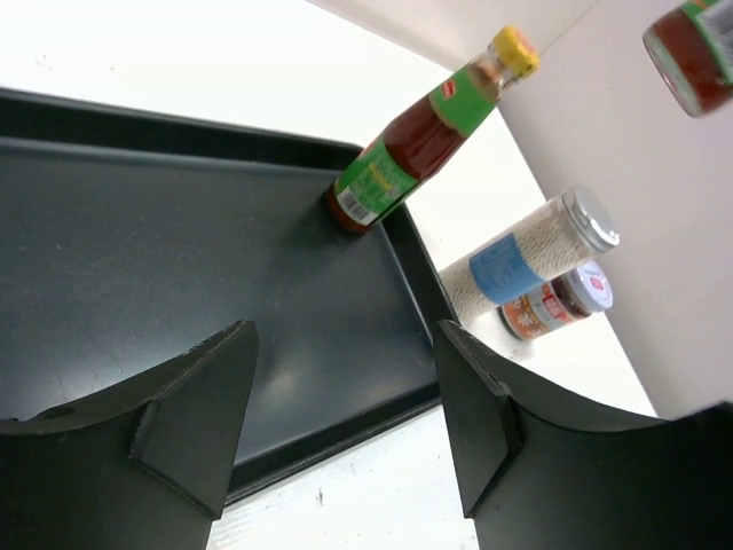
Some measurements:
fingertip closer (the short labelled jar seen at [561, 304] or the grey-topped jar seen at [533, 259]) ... the grey-topped jar
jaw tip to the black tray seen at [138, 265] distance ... 17.0 centimetres
